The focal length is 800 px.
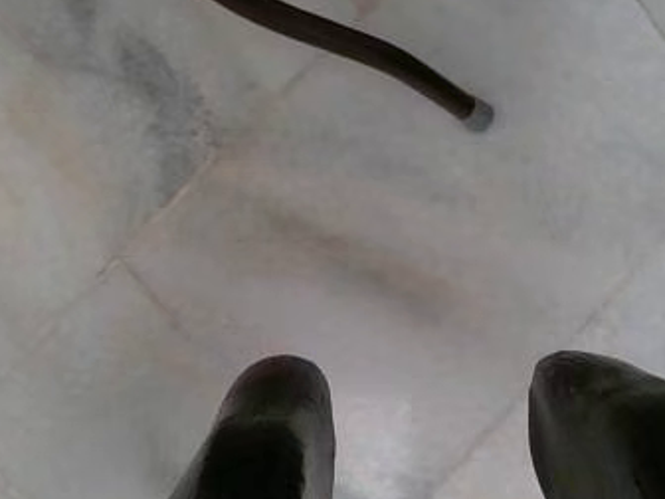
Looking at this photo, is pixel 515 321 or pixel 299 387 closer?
pixel 299 387

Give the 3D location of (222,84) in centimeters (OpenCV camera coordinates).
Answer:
(-9.4, -14.0, 70.5)

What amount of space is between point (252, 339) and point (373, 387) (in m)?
0.11

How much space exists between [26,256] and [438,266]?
34.2 centimetres

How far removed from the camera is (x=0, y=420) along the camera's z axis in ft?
2.07

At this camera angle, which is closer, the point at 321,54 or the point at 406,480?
the point at 406,480

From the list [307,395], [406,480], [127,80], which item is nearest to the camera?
[307,395]

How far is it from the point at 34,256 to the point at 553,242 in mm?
436

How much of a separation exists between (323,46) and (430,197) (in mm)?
165

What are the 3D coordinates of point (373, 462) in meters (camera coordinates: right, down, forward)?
(0.033, 0.174, 0.637)

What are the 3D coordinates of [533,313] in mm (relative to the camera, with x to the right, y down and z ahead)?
(171, 55, 672)

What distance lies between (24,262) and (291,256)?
0.22 meters

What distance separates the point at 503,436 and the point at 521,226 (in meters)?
0.18

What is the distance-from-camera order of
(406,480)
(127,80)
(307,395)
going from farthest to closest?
(127,80) → (406,480) → (307,395)

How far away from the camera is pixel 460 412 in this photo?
2.130ft

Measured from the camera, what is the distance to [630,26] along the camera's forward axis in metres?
0.74

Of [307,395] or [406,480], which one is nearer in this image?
[307,395]

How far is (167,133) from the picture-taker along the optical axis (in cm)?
69.3

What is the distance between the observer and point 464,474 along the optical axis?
637mm

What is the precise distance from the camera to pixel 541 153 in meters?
0.71

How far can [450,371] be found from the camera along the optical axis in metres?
0.66

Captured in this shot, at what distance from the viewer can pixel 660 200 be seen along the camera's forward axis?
703mm

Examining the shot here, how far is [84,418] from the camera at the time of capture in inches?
24.98
